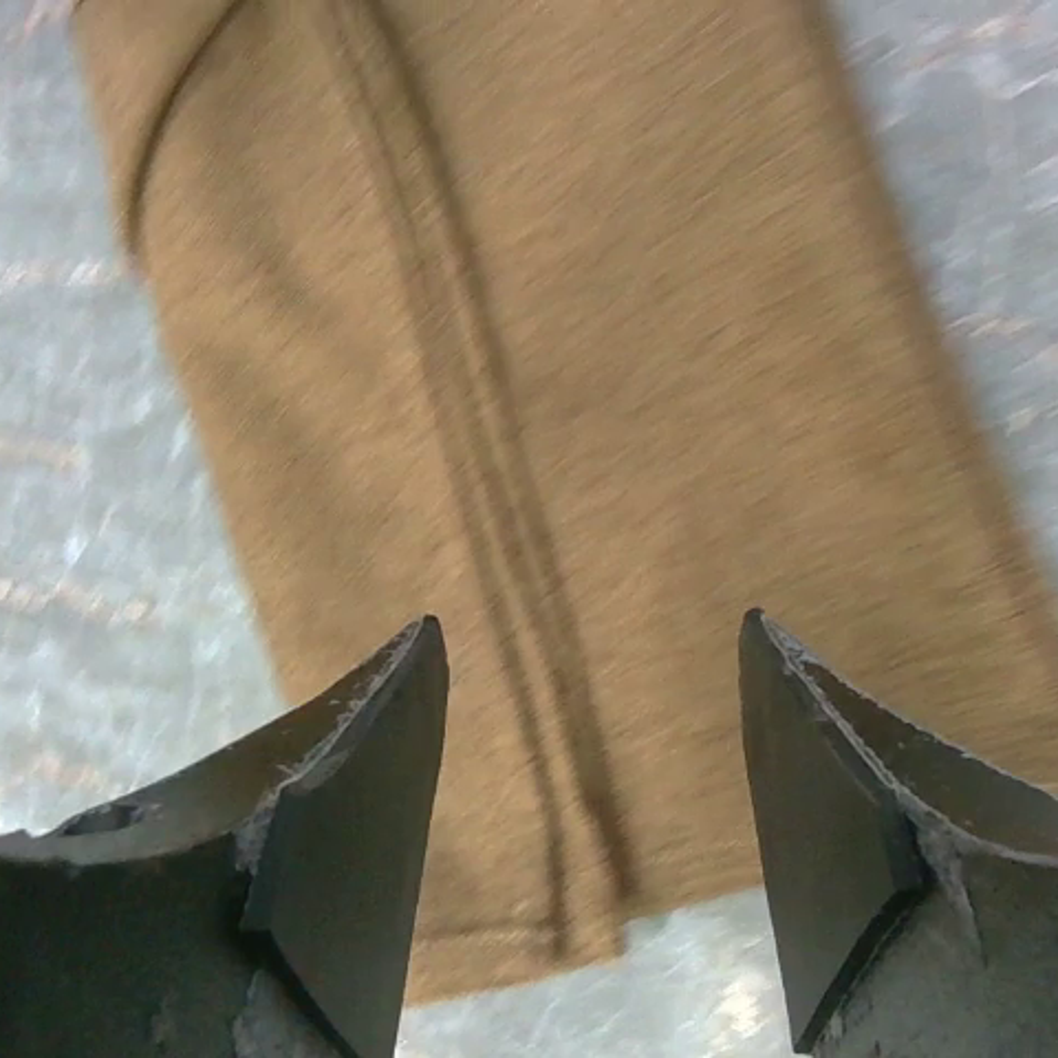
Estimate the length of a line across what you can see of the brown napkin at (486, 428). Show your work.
True size ≈ 16.6 cm
Edge pixels: (227, 519), (914, 280)
Size in pixels = sqrt((914 - 227)^2 + (519 - 280)^2) = 727 px
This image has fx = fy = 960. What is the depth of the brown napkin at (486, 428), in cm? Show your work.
Distance = focal length * true size / size in pixels = 960 * 16.6 / 727 = 21.9 cm
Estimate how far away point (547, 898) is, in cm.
21.8
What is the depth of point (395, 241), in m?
0.225
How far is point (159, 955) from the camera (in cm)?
5.3
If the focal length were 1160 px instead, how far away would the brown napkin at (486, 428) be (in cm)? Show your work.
Distance = focal length * true size / size in pixels = 1160 * 16.6 / 727 = 26.5 cm
